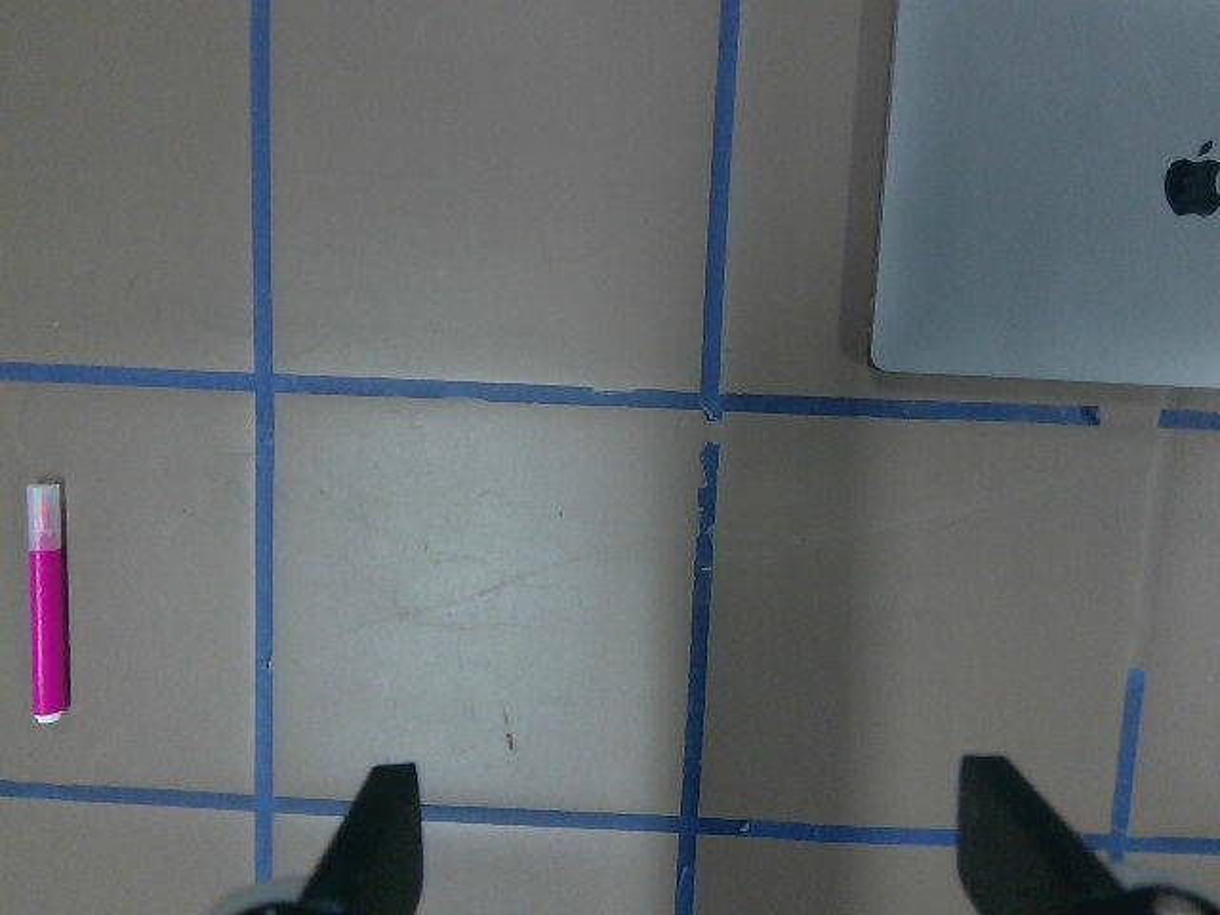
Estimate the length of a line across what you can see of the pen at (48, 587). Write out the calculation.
True span ~ 13.4 cm
Edges: (45, 481), (52, 721)
Apparent span = sqrt((52 - 45)**2 + (721 - 481)**2) = 240 px
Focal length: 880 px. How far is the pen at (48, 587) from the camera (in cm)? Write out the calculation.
Depth = focal length * true span / apparent span = 880 * 13.4 / 240 = 49.1 cm
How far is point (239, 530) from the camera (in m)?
0.49
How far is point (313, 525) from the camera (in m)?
0.48
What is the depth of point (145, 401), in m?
0.48
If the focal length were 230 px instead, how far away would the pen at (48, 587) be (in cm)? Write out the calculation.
Depth = focal length * true span / apparent span = 230 * 13.4 / 240 = 12.8 cm
